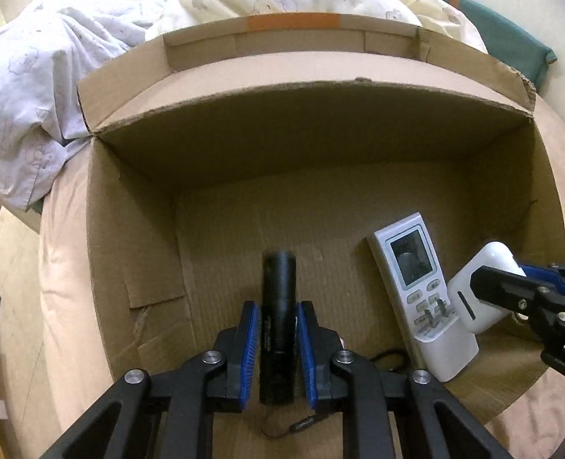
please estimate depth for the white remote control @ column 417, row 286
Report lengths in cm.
16.4
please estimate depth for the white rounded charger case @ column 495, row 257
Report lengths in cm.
10.3
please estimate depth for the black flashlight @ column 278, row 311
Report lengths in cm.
11.3
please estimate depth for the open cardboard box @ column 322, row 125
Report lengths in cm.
12.7
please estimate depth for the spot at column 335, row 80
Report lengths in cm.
9.4
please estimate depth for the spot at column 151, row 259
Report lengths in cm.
13.4
